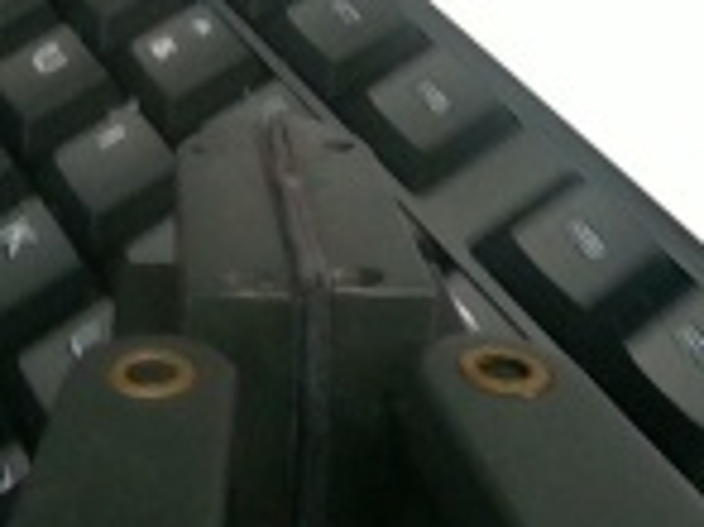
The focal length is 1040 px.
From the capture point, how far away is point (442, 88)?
14.8 cm

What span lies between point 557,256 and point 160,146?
0.177 ft

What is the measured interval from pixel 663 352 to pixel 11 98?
92 mm

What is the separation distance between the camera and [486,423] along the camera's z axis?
0.228 feet

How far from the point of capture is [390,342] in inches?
3.16

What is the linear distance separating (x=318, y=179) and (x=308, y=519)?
0.095ft

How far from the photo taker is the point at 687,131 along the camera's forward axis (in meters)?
0.176

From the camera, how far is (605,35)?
18.4 centimetres

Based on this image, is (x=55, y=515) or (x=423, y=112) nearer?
(x=55, y=515)

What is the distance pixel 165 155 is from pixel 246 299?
0.068 m

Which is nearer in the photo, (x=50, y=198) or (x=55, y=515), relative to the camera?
(x=55, y=515)

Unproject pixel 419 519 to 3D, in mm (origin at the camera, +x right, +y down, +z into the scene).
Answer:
(4, 18, 80)

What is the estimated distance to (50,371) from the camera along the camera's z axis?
0.127 meters

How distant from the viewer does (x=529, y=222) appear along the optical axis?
139mm

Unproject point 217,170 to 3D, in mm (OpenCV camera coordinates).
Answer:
(-13, -9, 95)

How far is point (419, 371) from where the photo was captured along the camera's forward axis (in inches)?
2.98

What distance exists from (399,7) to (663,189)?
0.050 m

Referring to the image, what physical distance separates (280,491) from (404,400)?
0.013 meters

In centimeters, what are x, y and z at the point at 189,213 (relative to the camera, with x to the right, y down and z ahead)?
(-1.4, -0.4, 8.8)

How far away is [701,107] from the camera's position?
0.178 metres
